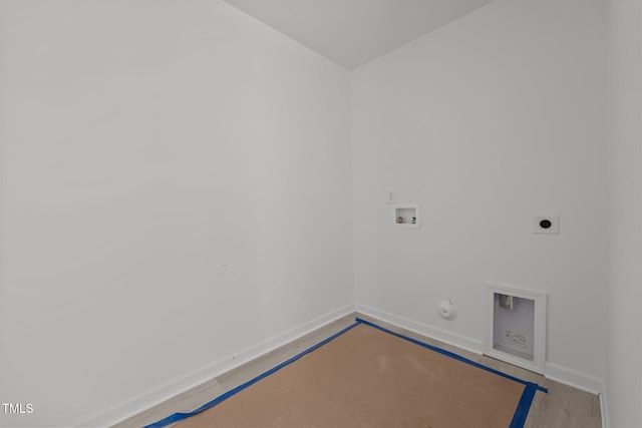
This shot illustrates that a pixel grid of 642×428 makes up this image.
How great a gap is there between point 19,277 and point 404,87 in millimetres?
2729

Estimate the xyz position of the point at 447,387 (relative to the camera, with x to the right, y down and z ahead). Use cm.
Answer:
(75, 103, 161)

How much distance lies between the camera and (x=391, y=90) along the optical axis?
2449mm

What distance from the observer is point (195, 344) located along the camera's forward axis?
5.63 ft

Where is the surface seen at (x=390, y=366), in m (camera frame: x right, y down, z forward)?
(0.47, 1.03, 1.84)

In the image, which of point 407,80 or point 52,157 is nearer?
point 52,157

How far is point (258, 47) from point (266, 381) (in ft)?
7.65

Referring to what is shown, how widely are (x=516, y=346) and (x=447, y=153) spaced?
56.5 inches

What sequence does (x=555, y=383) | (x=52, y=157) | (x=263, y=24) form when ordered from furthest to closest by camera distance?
(x=263, y=24) > (x=555, y=383) > (x=52, y=157)

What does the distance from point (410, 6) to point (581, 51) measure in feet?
3.49

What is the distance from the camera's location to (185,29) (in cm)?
167

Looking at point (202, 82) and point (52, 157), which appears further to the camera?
point (202, 82)

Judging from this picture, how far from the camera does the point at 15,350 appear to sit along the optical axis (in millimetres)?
1180

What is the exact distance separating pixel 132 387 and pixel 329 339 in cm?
133

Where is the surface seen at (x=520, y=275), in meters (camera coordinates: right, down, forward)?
(1.31, 0.40, 1.79)

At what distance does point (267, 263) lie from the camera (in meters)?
2.10

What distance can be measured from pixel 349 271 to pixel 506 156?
1.68 m

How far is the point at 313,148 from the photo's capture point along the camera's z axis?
8.04ft

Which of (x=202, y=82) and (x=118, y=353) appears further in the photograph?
(x=202, y=82)

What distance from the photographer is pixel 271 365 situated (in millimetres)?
1897

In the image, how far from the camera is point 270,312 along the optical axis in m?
2.12

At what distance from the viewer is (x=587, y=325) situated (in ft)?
5.15

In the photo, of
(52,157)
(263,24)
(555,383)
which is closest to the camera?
(52,157)
